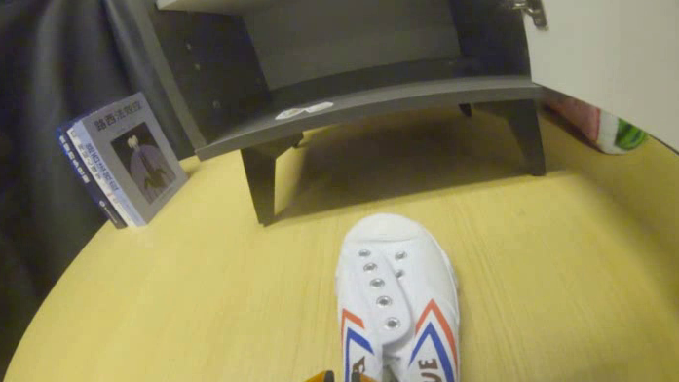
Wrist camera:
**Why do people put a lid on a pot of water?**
A lid traps heat, so the water boils sooner.

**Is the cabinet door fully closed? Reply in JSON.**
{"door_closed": false, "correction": "The cabinet door is open."}

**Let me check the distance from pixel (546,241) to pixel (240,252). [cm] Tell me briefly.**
About 31.1 centimeters.

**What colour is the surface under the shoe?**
It is a yellowish light wood colour.

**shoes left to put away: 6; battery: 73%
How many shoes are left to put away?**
6 shoes

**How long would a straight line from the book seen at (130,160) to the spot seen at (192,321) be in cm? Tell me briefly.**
Close to 37.2 centimeters.

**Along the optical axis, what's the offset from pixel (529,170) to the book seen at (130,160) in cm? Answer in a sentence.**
The gap is 15.0 centimeters.

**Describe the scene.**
A white shoe with red and blue stripes sits on a yellowish wooden surface in front of a dark cabinet on legs. The cabinet's white door is open, and some books stand to the left near dark fabric. Part of a pink, white and green object shows behind the door on the right.

